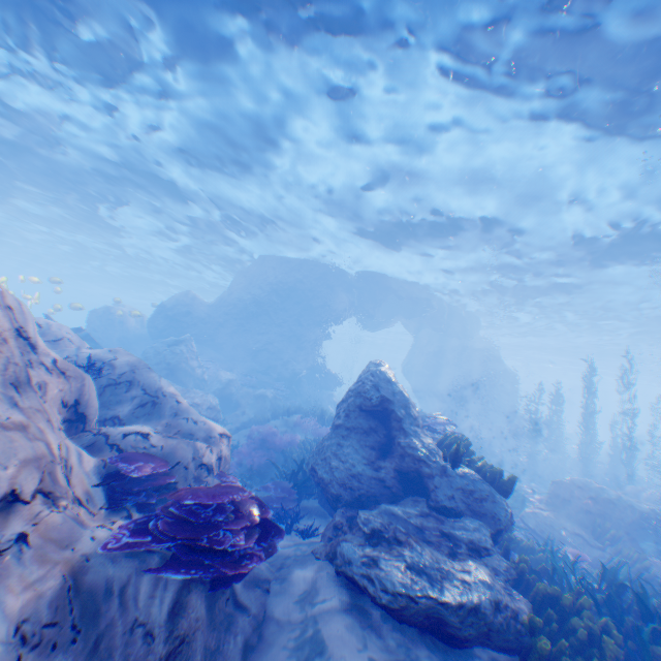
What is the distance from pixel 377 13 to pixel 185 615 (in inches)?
467

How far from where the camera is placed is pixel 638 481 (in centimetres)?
2130

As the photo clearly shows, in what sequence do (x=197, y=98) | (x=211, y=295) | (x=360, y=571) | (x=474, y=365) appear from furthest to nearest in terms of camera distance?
(x=211, y=295), (x=474, y=365), (x=197, y=98), (x=360, y=571)

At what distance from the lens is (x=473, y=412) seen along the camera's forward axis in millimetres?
29094

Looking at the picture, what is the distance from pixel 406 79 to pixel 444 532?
11406 mm

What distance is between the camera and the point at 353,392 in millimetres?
8750

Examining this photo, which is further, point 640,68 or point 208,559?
point 640,68

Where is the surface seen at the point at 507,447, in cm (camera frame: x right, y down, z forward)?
(1394, 923, 2602)

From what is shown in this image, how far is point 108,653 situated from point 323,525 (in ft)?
14.1

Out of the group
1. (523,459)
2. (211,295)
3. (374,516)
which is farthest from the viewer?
(211,295)

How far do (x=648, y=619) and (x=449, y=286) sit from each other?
22.2 metres

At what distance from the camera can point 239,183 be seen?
16.5 metres

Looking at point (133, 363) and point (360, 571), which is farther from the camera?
point (133, 363)

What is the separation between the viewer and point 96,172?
1814 centimetres

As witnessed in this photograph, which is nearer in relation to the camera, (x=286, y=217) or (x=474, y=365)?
(x=286, y=217)

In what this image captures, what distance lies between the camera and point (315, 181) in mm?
15180

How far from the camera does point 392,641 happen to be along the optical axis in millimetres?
4043

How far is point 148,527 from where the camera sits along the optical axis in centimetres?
402

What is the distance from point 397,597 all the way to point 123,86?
53.5 ft

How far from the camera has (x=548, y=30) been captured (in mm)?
7656

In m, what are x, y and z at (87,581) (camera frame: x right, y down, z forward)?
(-2.40, 2.48, 3.26)

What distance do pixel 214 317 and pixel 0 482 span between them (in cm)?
2105

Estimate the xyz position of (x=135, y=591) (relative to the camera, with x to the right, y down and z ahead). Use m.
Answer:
(-2.03, 2.72, 3.45)
